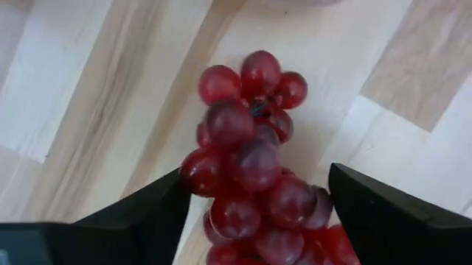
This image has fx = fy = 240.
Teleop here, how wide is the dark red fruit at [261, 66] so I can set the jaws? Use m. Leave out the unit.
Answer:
0.017
